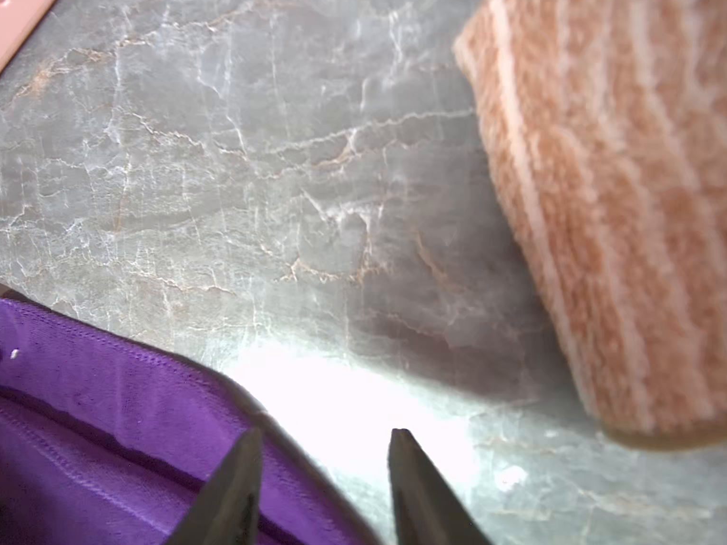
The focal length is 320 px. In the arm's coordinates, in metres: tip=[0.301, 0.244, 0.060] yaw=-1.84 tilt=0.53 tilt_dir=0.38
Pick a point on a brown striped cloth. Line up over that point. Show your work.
Brown striped cloth: at (627, 83)
Going straight down, the gripper lands at: (361, 385)
Offset right in the picture ≈ 0.083 m
Offset up in the picture ≈ 0.102 m
Picture right, in the arm's axes = (cos(yaw), sin(yaw)) = (cos(-1.84), sin(-1.84)) = (-0.266, -0.964)
Picture up, in the arm's axes = (-sin(yaw), cos(yaw)) = (0.964, -0.266)
Move = offset right * picture right + offset up * picture up = 0.083 * (-0.266, -0.964) + 0.102 * (0.964, -0.266) = (0.076, -0.107) m
Goal = tip + move = (0.301, 0.244) + (0.076, -0.107) = (0.377, 0.137) m
Distance to move = sqrt(0.076^2 + (-0.107)^2) = 0.131 m
Lined up before moving (within 0.02 m)? 0.131 >= 0.02, so no
